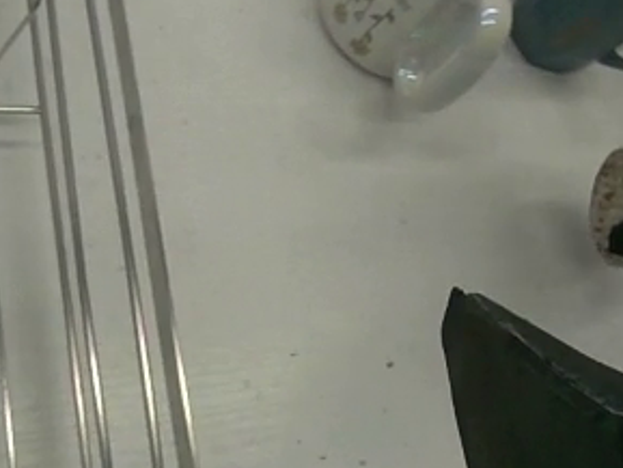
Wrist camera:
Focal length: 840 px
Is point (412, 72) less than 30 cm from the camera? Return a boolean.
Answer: false
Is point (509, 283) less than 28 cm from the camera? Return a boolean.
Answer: false
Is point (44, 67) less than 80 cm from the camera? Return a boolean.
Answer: true
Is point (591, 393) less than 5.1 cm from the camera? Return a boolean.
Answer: false
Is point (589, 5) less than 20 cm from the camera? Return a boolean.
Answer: false
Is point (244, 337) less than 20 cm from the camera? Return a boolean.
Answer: false
